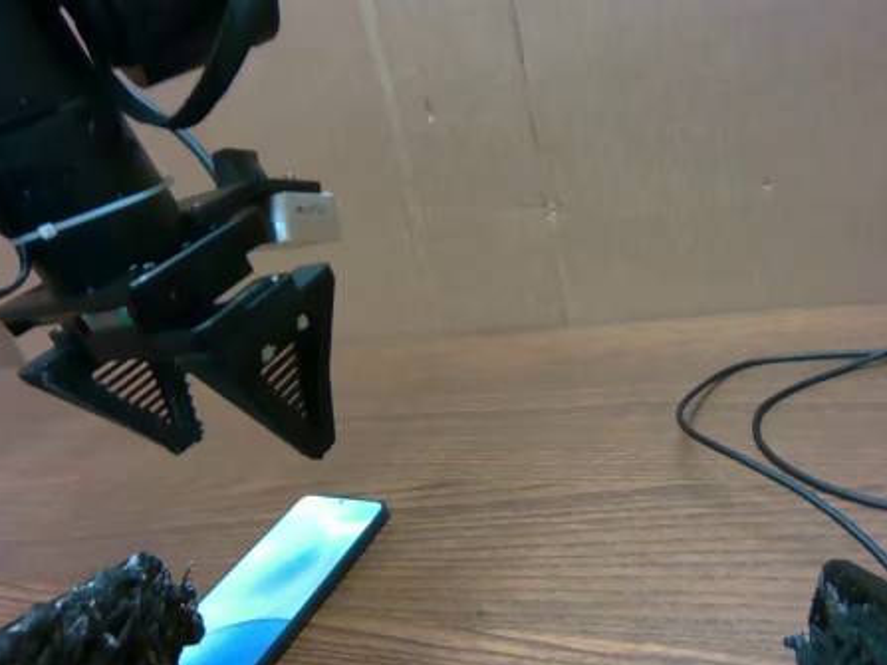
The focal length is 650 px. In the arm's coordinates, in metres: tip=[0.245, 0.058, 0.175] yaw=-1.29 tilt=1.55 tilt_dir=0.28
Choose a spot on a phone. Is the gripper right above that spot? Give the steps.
Phone: pixel (272, 592)
Going straight down, the gripper lands: below the picture
Offset right in the picture ≈ -0.174 m
Offset up in the picture ≈ 0.205 m
Picture right, in the arm's axes = (cos(yaw), sin(yaw)) = (cos(-1.29), sin(-1.29)) = (0.277, -0.961)
Picture up, in the arm's axes = (-sin(yaw), cos(yaw)) = (0.961, 0.277)
Move = offset right × picture right + offset up × picture up = -0.174 × (0.277, -0.961) + 0.205 × (0.961, 0.277) = (0.149, 0.224) m
New position = tip + move = (0.245, 0.058) + (0.149, 0.224) = (0.394, 0.282) m
Length of the move = √(0.149² + 0.224²) = 0.269 m
Lined up (within 0.02 m)? 0.269 ≥ 0.02, so no
